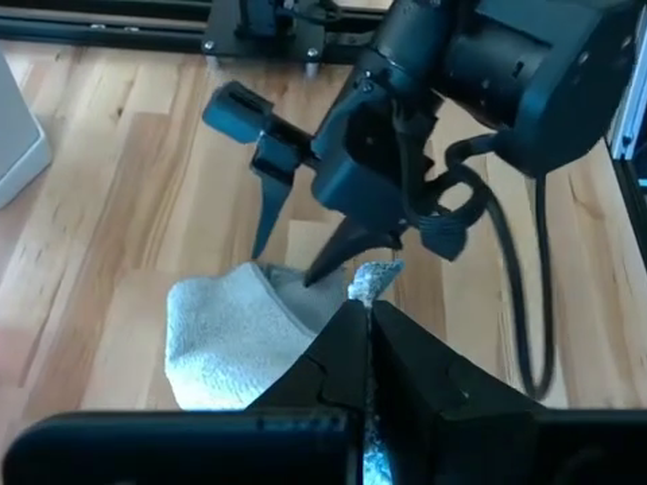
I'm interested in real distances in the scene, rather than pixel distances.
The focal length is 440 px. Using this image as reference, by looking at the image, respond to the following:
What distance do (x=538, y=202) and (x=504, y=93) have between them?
22.5 cm

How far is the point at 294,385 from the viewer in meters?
0.06

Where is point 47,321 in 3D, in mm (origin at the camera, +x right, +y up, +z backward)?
(-210, -60, -334)

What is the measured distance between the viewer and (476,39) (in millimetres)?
216

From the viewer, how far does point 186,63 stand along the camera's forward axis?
474 millimetres

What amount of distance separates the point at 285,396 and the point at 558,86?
0.625 feet

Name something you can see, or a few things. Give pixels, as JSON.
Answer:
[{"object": "loose drape", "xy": [223, 336]}]

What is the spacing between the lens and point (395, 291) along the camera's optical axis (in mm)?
356

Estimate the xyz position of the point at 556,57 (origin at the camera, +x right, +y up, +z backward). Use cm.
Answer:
(10.2, 8.1, -18.8)

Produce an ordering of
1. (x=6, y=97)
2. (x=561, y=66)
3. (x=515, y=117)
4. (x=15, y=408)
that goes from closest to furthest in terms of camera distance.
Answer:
1. (x=561, y=66)
2. (x=515, y=117)
3. (x=15, y=408)
4. (x=6, y=97)

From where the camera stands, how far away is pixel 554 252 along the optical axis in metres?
0.38

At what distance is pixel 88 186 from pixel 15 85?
0.307ft

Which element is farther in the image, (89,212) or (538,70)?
(89,212)

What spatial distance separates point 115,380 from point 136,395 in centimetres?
2.0

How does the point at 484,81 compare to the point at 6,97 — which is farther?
the point at 6,97

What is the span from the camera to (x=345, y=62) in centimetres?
48.0

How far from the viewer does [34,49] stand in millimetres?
474

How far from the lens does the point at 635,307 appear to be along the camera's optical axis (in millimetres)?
356
